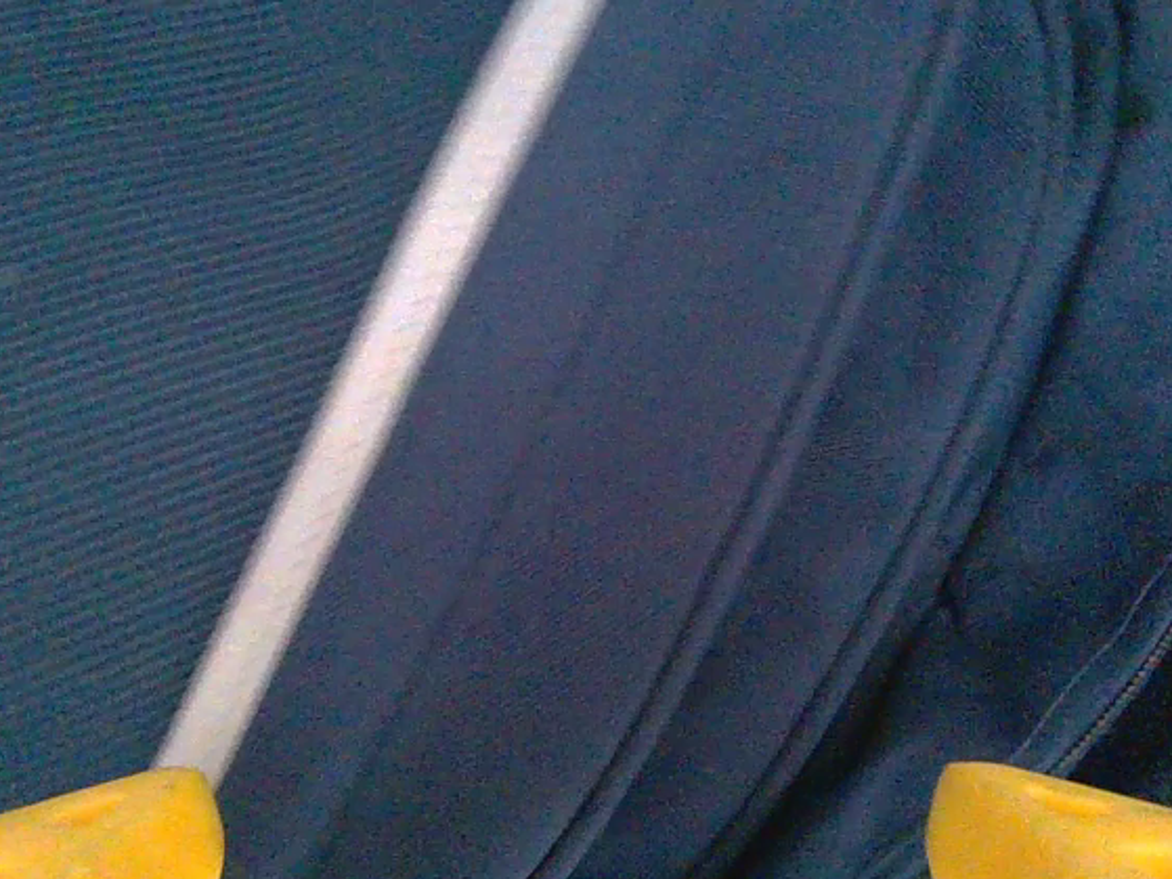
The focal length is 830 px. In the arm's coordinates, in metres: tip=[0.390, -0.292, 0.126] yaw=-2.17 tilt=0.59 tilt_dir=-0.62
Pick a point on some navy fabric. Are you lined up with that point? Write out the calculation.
Navy fabric: at (728, 420)
Where the gripper would land: (572, 764)
Offset right in the picture ≈ 0.025 m
Offset up in the picture ≈ 0.051 m
Picture right, in the arm's axes = (cos(yaw), sin(yaw)) = (cos(-2.17), sin(-2.17)) = (-0.564, -0.826)
Picture up, in the arm's axes = (-sin(yaw), cos(yaw)) = (0.826, -0.564)
Move = offset right × picture right + offset up × picture up = 0.025 × (-0.564, -0.826) + 0.051 × (0.826, -0.564) = (0.028, -0.049) m
Goal = tip + move = (0.390, -0.292) + (0.028, -0.049) = (0.418, -0.341) m
Distance to move = √(0.028² + (-0.049)²) = 0.056 m
Lined up (within 0.02 m)? 0.056 ≥ 0.02, so no
